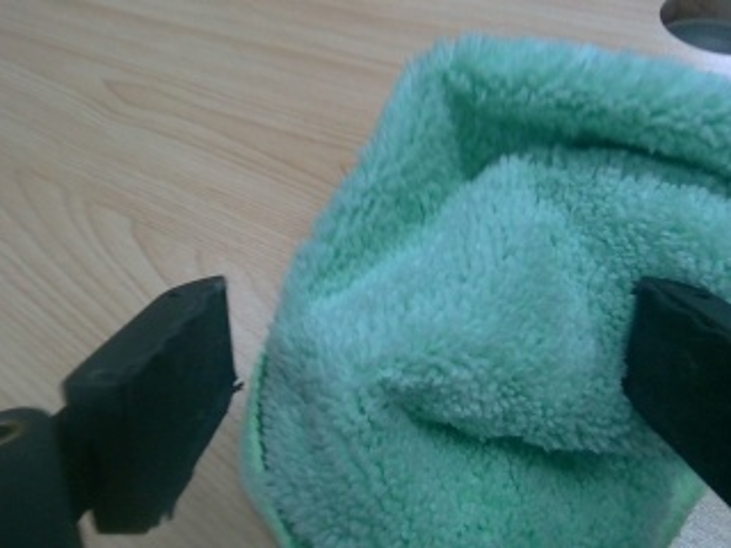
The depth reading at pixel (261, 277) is 15.2 cm.
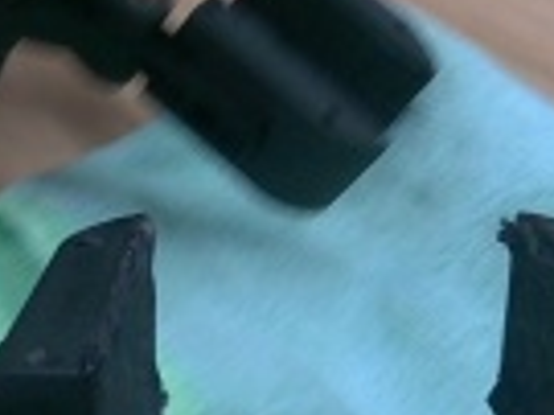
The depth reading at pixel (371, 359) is 16.7 cm.
